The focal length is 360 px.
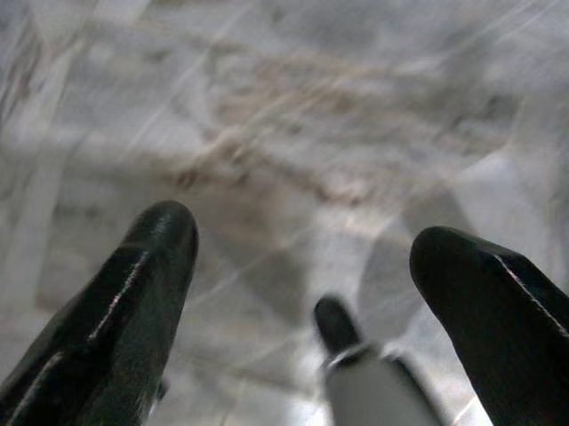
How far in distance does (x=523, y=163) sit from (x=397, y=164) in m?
0.22

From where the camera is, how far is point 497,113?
65.9 centimetres

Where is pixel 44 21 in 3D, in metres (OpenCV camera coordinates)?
(-0.541, -0.428, 0.799)

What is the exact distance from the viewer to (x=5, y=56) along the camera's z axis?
2.612 feet

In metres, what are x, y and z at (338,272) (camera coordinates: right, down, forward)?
(0.093, 0.107, 0.651)

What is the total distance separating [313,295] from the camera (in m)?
0.65

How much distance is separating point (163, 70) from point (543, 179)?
758mm

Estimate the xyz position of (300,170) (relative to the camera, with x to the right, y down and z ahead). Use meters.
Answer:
(0.026, -0.079, 0.677)

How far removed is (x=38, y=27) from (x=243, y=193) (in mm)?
613

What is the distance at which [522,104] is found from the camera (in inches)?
25.87

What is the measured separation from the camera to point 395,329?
25.01 inches

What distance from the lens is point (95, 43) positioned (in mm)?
775

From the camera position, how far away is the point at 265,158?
68.6cm

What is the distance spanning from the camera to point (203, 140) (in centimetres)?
70.4

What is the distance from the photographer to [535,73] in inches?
26.04

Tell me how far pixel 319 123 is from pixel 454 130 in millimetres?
250

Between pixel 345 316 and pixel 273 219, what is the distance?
214 millimetres

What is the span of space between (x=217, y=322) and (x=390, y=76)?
0.57 m
